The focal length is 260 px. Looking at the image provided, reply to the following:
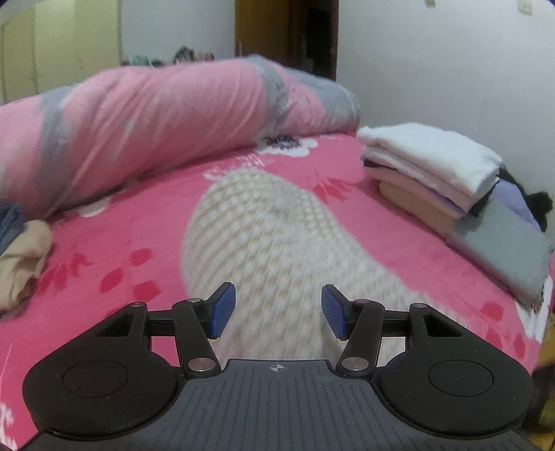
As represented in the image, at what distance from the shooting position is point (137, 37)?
159.9 cm

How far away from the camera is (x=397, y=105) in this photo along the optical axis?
1473 millimetres

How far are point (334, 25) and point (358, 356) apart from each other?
239.7 centimetres

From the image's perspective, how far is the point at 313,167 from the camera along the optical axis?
2.394 ft

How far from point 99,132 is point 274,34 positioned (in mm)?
2330

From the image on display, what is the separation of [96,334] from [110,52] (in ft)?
7.258

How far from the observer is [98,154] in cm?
47.8

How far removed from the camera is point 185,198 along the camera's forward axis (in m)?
0.573

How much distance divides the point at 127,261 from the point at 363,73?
1.945 metres

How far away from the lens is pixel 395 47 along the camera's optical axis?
4.197 feet

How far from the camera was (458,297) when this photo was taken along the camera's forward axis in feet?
1.161

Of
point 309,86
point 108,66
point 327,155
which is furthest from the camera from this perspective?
point 108,66

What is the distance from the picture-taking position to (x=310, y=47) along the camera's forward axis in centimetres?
217.3

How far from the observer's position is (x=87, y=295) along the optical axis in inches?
13.43

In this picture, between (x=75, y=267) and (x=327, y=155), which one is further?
(x=327, y=155)

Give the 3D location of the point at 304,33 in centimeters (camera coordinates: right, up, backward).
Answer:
(26.8, 209.2, -220.7)

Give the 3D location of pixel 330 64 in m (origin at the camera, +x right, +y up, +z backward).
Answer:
(0.463, 1.483, -1.989)

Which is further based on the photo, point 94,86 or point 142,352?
point 94,86

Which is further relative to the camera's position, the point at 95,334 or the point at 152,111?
the point at 152,111

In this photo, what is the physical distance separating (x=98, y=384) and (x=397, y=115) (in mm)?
1862

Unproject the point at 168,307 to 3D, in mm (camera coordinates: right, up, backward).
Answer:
(-165, -119, -347)

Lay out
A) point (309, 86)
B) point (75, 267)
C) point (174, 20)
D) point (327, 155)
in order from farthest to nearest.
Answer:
1. point (174, 20)
2. point (309, 86)
3. point (327, 155)
4. point (75, 267)

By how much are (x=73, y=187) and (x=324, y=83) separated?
100.6 cm
